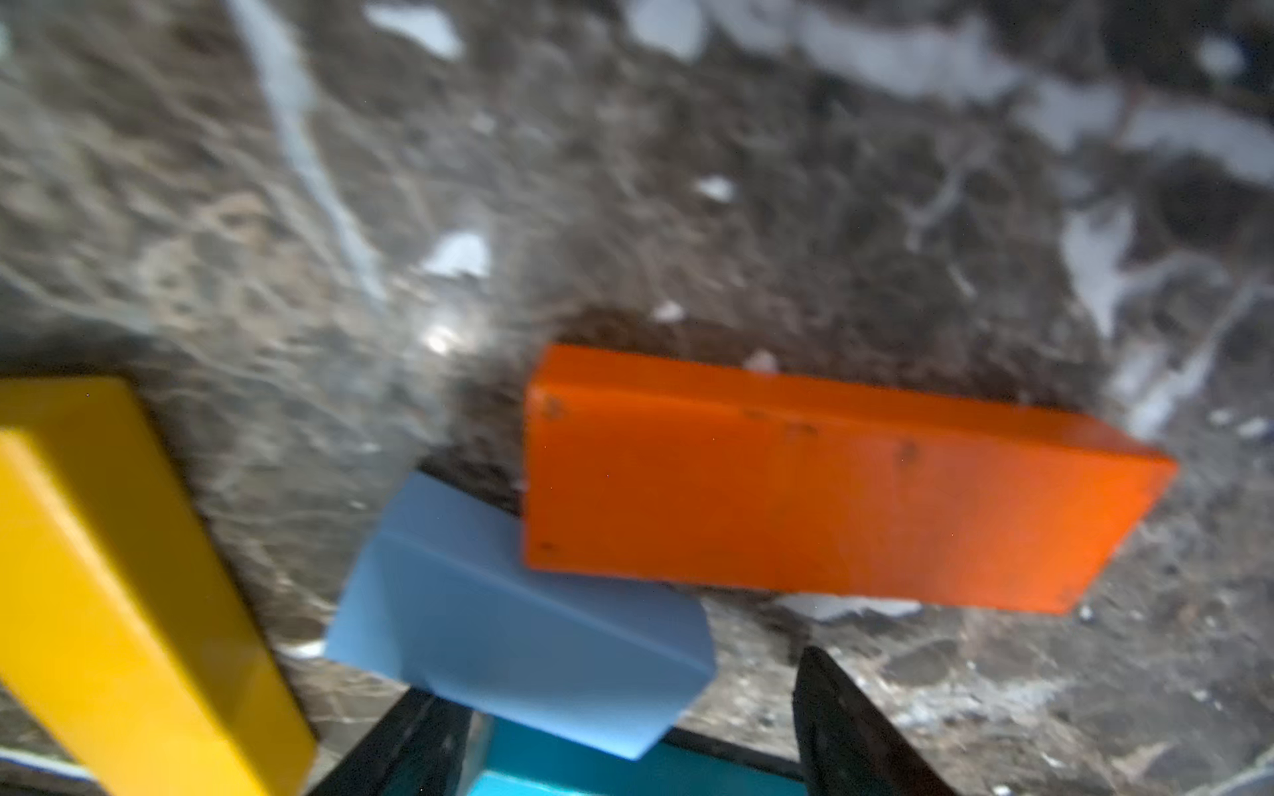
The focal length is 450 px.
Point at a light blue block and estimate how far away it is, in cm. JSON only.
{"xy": [577, 656], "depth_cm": 7.1}
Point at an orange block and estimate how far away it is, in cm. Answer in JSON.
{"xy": [723, 476], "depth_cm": 5.8}
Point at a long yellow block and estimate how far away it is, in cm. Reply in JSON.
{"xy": [139, 667], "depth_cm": 7.0}
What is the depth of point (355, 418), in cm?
6.8
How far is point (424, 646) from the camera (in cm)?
6.9
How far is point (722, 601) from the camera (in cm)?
8.9
